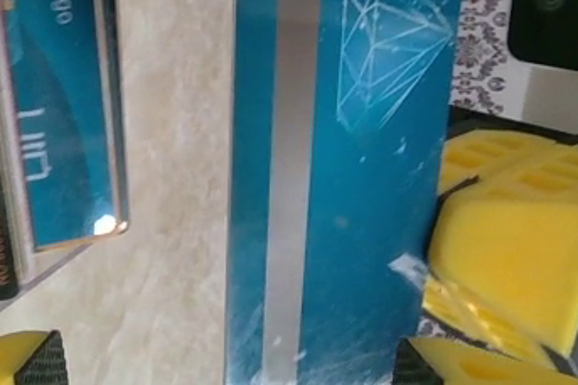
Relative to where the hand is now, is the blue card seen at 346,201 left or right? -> For the blue card seen at 346,201, it's right.
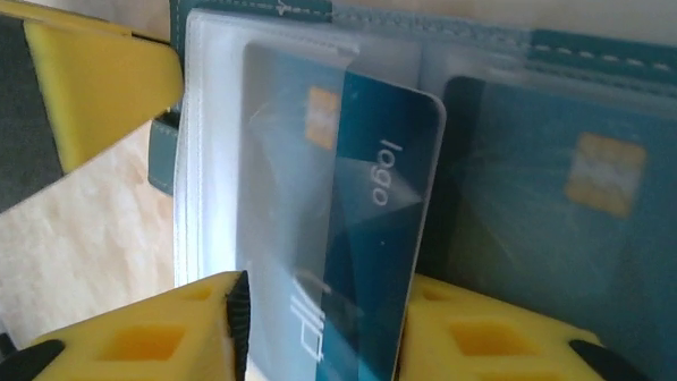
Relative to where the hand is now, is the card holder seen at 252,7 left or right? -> For the card holder seen at 252,7, it's left.
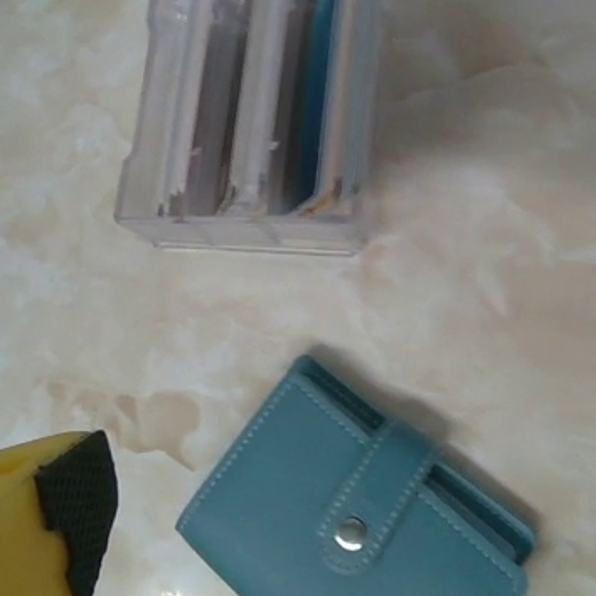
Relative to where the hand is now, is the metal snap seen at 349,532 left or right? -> For the metal snap seen at 349,532, it's left.
